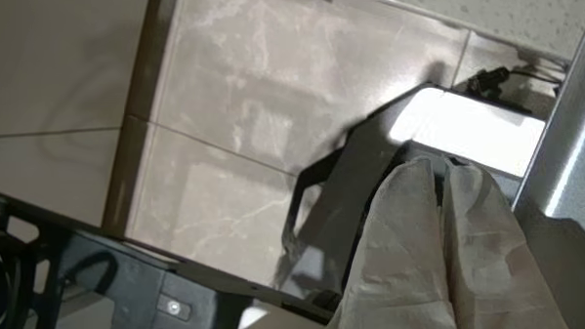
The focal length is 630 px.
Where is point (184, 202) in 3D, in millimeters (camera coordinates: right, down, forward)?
(-226, 84, 1374)

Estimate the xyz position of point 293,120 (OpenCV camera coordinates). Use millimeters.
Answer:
(4, -83, 1250)

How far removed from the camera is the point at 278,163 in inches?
50.31

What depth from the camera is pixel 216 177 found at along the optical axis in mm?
1336

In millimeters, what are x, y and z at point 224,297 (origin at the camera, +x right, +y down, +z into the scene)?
(-50, 98, 468)

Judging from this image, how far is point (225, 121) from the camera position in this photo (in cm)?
130.5

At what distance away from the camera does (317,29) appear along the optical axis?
1.200 m

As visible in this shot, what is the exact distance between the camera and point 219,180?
1335 mm

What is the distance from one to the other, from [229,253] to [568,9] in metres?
1.095

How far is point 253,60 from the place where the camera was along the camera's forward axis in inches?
49.59

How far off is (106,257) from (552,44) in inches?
14.01

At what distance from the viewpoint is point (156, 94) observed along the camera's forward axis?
1.352m

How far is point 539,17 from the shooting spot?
339 millimetres

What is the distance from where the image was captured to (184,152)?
4.437 feet
